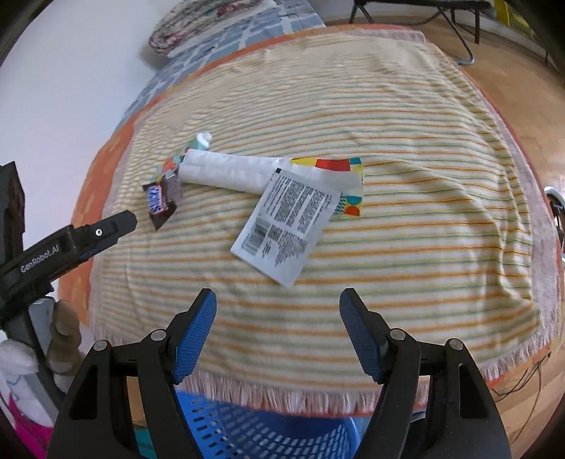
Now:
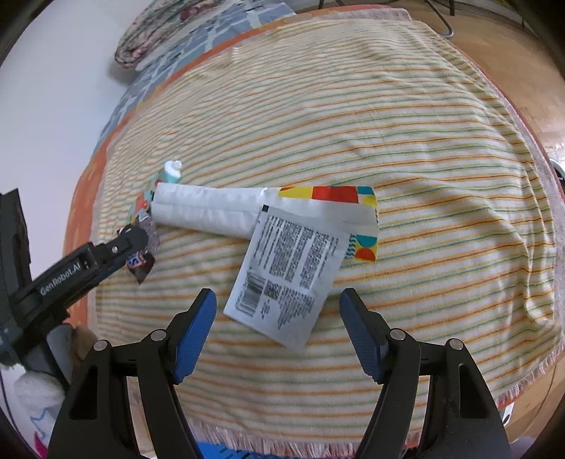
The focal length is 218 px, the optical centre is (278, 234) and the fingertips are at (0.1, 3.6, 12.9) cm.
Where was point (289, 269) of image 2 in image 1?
[290, 216]
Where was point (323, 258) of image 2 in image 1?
[319, 210]
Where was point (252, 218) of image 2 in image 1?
[266, 177]
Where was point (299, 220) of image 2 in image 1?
[303, 181]
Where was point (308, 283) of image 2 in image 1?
[304, 228]
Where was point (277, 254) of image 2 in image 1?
[282, 204]
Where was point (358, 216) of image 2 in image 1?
[348, 180]
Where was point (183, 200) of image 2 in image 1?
[211, 162]
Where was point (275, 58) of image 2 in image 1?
[301, 63]
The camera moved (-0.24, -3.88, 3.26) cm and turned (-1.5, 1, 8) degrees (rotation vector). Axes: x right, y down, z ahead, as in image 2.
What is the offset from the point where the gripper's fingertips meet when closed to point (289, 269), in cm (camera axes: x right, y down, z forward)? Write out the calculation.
In image 1: (290, 216)
Lens distortion: small
Corrected for the turn = (290, 216) rotated by (1.5, -1, -8) degrees = (283, 209)
Parallax in y = 209 - 269 = -60 px
Pixels from centre = 209 - 234 = -25 px
Depth = (focal length * move down - pixels from centre * move ahead) / parallax = (218 * (-3.88) - (-25) * 3.26) / (-60) = (-845.84 - (-81.5)) / (-60) = -764.34 / (-60) = 12.7 cm
Right of the camera = (x - centre x) * depth / focal length = (289 - 278) * 12.7 / 218 = 0.6 cm
Down from the camera = (y - centre y) * depth / focal length = (269 - 234) * 12.7 / 218 = 2.0 cm
From the fingertips = (right, down, depth) - fingertips = (0.6, 2.0, 12.7) - (0.1, 3.6, 12.9) = (0.5, -1.6, -0.2) cm
Between the fingers? maybe
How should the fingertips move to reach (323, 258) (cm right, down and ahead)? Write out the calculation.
In image 1: (319, 210)
Lens distortion: small
Corrected for the turn = (319, 210) rotated by (1.5, -1, -8) degrees = (311, 199)
Parallax in y = 199 - 258 = -59 px
Pixels from centre = 199 - 234 = -35 px
Depth = (focal length * move down - pixels from centre * move ahead) / parallax = (218 * (-3.88) - (-35) * 3.26) / (-59) = (-845.84 - (-114.1)) / (-59) = -731.74 / (-59) = 12.4 cm
Right of the camera = (x - centre x) * depth / focal length = (323 - 278) * 12.4 / 218 = 2.6 cm
Down from the camera = (y - centre y) * depth / focal length = (258 - 234) * 12.4 / 218 = 1.4 cm
From the fingertips = (right, down, depth) - fingertips = (2.6, 1.4, 12.4) - (0.1, 3.6, 12.9) = (2.5, -2.2, -0.5) cm
Between the fingers? no
